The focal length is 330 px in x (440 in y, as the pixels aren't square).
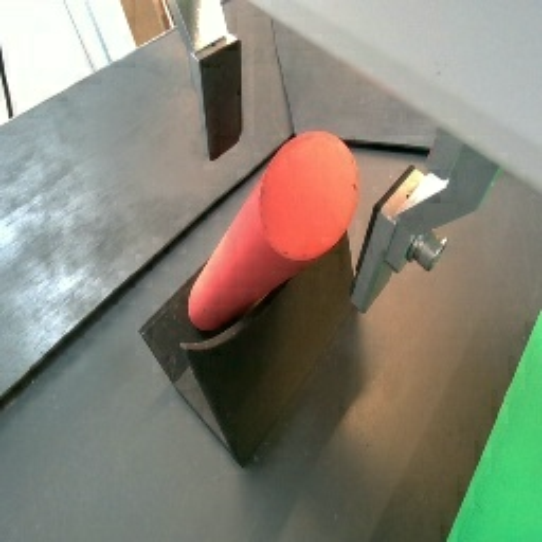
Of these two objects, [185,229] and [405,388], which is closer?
[405,388]

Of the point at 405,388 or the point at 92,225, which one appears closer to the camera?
the point at 405,388

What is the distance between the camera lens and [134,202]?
382mm

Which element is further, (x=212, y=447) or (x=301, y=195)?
(x=212, y=447)

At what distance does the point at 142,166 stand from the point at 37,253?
13.4 centimetres

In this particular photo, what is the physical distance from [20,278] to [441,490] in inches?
14.83

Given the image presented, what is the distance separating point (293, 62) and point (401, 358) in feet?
1.308

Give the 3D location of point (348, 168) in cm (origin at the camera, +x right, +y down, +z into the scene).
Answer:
(3.5, -3.3, 14.0)

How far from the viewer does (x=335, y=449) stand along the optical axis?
0.592ft

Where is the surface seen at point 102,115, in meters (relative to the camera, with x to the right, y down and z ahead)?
(-0.199, -0.146, 0.404)

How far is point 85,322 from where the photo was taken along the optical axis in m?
0.341

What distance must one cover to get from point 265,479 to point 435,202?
0.467 feet

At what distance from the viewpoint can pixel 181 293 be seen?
0.257 m

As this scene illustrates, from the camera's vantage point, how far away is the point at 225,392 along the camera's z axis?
0.555ft

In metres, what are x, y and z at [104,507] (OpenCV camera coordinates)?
(-0.099, 0.109, 0.204)

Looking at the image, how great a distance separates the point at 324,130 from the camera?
431 millimetres

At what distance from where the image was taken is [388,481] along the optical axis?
0.531 ft

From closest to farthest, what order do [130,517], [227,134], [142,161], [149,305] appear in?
[227,134], [130,517], [149,305], [142,161]

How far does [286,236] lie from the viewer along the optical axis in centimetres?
12.3

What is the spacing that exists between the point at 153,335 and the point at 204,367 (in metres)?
0.101

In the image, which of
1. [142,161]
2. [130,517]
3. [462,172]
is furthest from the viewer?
[142,161]

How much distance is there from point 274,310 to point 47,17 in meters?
0.493

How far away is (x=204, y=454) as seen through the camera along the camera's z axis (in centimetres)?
20.5
